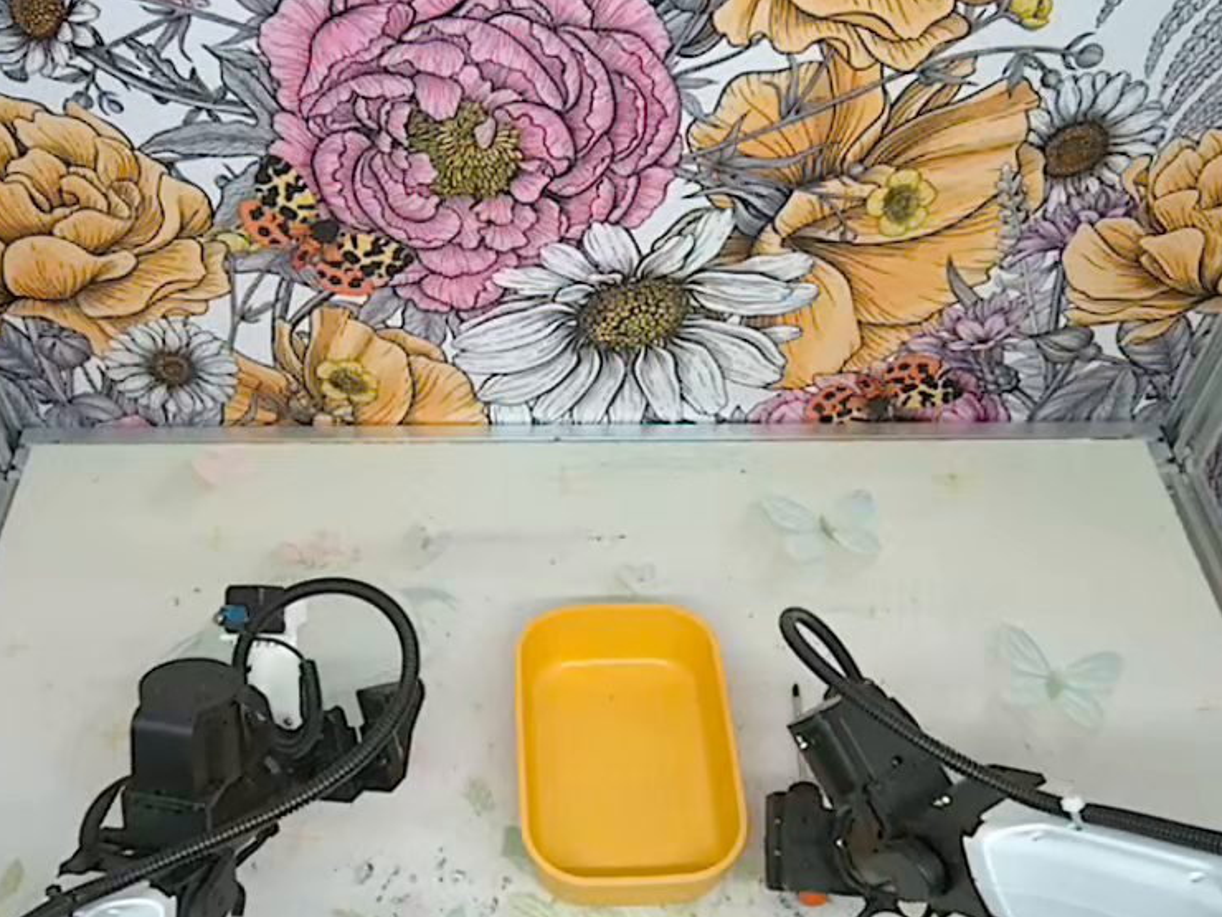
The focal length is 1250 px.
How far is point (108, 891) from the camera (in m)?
0.607
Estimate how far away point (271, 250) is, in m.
1.118
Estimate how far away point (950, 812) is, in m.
0.677
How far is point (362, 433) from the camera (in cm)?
128.8
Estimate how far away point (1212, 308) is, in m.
1.178
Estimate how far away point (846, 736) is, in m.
0.746
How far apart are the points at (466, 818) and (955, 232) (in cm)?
65.6
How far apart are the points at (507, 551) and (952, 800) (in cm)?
54.1
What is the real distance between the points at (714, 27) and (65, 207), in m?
0.566
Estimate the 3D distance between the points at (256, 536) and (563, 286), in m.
0.364
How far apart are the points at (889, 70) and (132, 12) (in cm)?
58.7
